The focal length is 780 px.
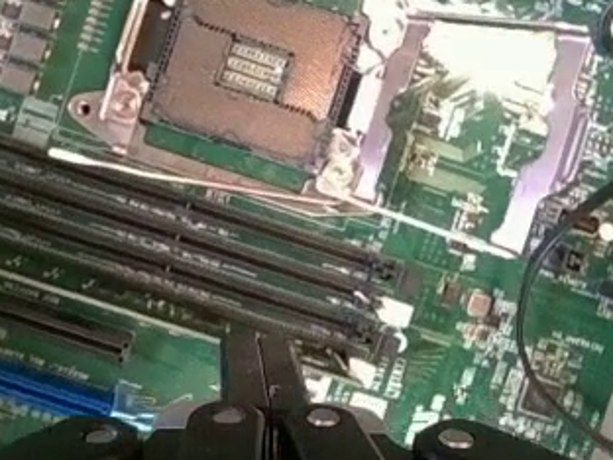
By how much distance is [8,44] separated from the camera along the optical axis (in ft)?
0.745

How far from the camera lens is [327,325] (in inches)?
9.87

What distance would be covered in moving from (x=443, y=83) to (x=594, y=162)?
5.6cm

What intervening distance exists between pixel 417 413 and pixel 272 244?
0.238 ft

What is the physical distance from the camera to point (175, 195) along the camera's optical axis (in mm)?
238

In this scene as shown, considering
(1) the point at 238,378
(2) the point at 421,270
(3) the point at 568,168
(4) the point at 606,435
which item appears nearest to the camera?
(1) the point at 238,378

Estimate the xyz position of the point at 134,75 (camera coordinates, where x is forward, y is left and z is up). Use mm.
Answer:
(234, 53, 48)

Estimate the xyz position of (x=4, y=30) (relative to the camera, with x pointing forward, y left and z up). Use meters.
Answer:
(0.227, 0.094, 0.062)

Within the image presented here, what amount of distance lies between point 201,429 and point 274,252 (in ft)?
0.461

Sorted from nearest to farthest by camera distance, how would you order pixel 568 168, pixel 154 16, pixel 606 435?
pixel 568 168 → pixel 154 16 → pixel 606 435

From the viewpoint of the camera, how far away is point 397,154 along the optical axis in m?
0.250

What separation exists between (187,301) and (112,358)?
0.094ft

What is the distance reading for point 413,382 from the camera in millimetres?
261

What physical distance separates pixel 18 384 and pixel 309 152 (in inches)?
4.51

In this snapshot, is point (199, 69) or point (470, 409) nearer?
point (199, 69)

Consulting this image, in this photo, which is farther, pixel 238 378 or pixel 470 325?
pixel 470 325

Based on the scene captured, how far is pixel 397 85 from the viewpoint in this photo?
0.244 meters

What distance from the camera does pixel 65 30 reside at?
0.230m

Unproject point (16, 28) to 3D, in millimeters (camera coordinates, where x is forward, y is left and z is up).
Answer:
(227, 90, 62)

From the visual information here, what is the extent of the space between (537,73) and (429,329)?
0.290 ft

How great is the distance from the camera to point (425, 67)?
24.7 cm

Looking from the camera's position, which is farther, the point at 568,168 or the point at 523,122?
the point at 523,122

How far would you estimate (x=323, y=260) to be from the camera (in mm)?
249
